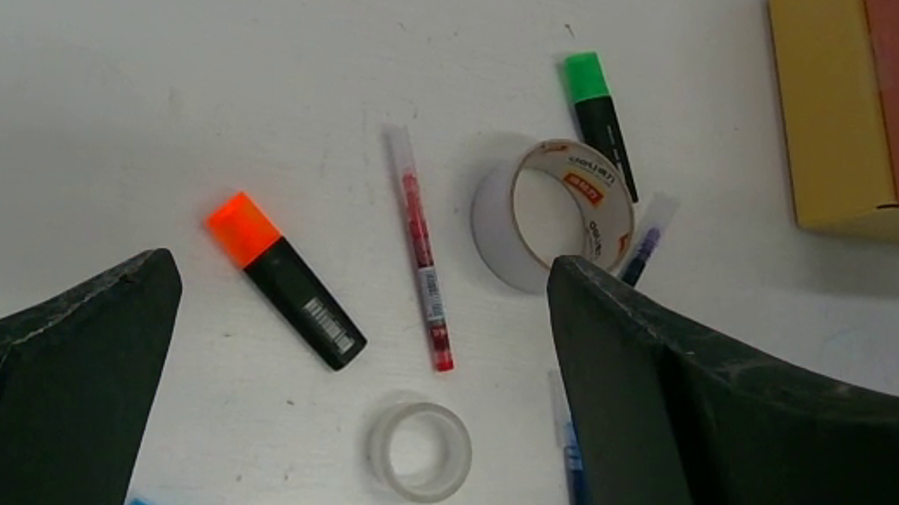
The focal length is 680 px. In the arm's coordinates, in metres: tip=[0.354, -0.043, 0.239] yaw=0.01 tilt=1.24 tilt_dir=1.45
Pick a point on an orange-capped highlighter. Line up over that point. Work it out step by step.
Orange-capped highlighter: pixel (252, 242)
Spot straight below the gripper: (222, 357)
Gap right in the picture ~ 0.009 m
Gap up in the picture ~ 0.056 m
Picture right, in the arm's axes = (cos(yaw), sin(yaw)) = (cos(0.01), sin(0.01)) = (1.000, 0.010)
Picture up, in the arm's axes = (-sin(yaw), cos(yaw)) = (-0.010, 1.000)
Move = gap right * picture right + gap up * picture up = 0.009 * (1.000, 0.010) + 0.056 * (-0.010, 1.000) = (0.008, 0.056) m
Goal = tip + move = (0.354, -0.043) + (0.008, 0.056) = (0.362, 0.013) m
Length of the move = sqrt(0.008**2 + 0.056**2) = 0.057 m
Lined up before moving (within 0.02 m)? 0.057 >= 0.02, so no
